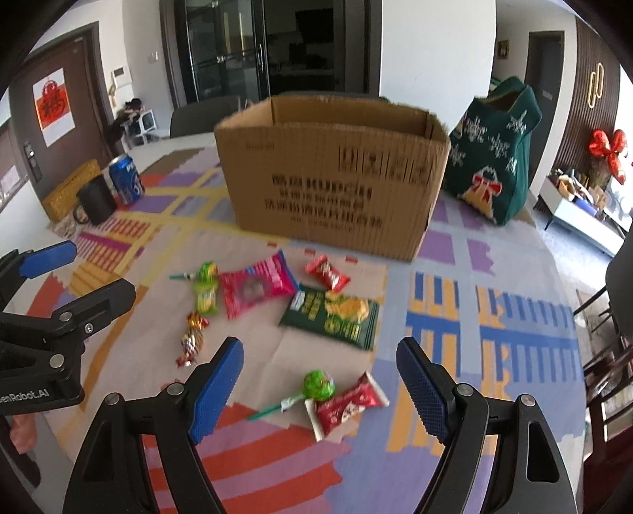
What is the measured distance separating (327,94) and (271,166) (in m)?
0.566

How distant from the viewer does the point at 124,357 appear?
0.642 feet

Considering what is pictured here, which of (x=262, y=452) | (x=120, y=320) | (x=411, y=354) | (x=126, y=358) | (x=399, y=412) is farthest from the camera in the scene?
(x=120, y=320)

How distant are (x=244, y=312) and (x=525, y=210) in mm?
541

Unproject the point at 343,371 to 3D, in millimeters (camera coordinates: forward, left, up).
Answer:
(199, -21, -85)

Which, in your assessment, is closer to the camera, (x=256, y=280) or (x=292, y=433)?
(x=292, y=433)

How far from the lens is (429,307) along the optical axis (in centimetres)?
23.7

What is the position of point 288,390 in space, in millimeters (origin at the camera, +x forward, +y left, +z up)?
(188, 27, -100)

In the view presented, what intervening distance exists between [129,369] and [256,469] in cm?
17.1

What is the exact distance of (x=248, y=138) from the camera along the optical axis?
20.3 cm

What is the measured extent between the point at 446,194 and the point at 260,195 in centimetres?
31.7

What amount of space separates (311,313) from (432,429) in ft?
0.541

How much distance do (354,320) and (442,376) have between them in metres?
0.144

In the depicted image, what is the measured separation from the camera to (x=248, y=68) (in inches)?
85.92

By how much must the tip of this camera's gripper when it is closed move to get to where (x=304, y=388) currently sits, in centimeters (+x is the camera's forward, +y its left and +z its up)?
(4.5, 1.3, -5.4)

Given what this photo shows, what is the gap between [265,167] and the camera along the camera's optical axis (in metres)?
0.226

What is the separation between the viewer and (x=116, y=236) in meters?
0.339

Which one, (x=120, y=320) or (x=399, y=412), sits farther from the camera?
(x=120, y=320)

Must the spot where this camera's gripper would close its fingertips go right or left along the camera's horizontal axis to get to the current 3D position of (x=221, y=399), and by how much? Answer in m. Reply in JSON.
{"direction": "left", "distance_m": 0.040}

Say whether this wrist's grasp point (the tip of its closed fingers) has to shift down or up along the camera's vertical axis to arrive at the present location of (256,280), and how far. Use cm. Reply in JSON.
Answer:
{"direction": "up", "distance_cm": 2.9}

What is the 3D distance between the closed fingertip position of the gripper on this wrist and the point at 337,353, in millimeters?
89

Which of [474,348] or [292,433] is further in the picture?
[474,348]

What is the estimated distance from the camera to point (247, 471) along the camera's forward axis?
139 millimetres

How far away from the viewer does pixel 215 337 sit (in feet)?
0.721

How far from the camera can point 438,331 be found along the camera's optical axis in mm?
218

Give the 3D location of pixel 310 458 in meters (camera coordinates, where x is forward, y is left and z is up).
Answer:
(0.150, 0.007, -0.146)

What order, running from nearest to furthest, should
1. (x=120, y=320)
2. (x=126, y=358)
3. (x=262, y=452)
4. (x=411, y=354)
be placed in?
(x=411, y=354) < (x=262, y=452) < (x=126, y=358) < (x=120, y=320)
